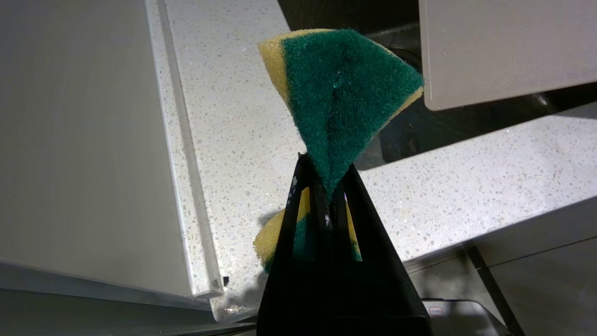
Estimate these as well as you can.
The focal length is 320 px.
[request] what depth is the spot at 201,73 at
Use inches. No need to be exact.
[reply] I'd estimate 15 in.
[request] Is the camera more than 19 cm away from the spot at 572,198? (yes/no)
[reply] Yes
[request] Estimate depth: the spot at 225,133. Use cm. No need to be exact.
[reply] 35 cm or so.
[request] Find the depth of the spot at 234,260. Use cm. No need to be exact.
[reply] 29 cm.
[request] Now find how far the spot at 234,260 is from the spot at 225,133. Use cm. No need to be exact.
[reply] Roughly 14 cm.
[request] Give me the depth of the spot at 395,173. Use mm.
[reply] Its depth is about 332 mm.
